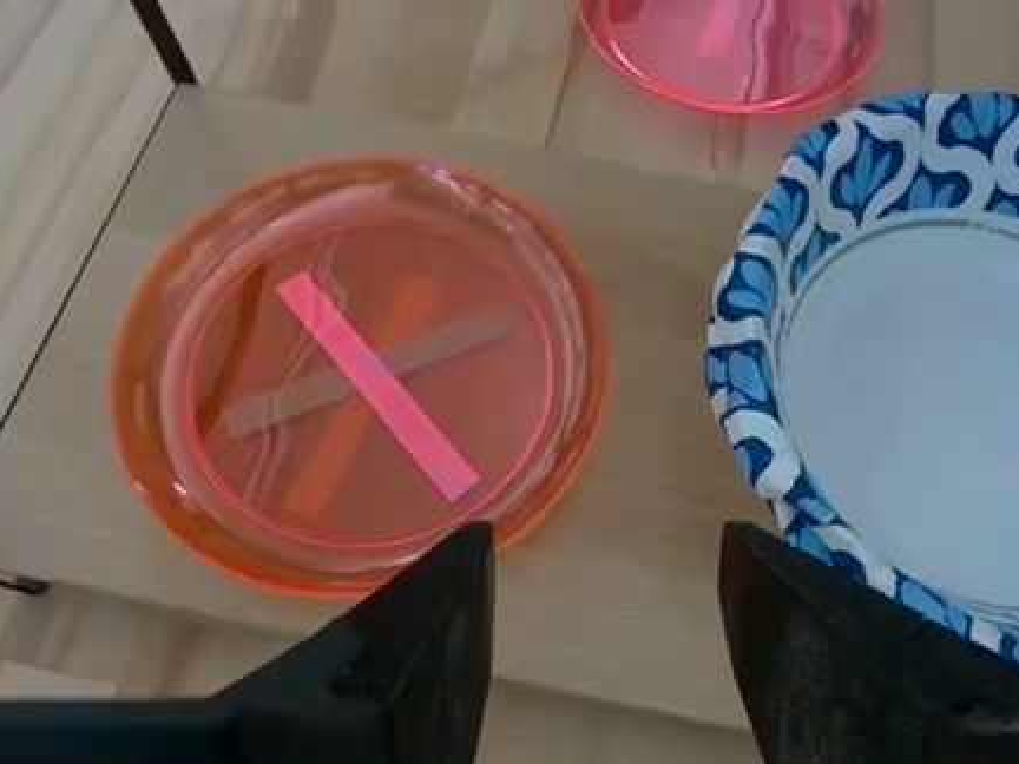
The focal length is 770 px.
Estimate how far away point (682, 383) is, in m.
0.261
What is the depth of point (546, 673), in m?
0.222
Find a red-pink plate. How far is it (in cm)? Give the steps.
Location: (362, 366)
Edges: (121, 452), (592, 290)
Size in pixels = √((592 − 121)² + (452 − 290)²) = 498 px
Actual size ≈ 15.6 cm
Distance = focal length × actual size / size in pixels = 770 × 15.6 / 498 = 24.1 cm
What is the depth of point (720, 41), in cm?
38.9
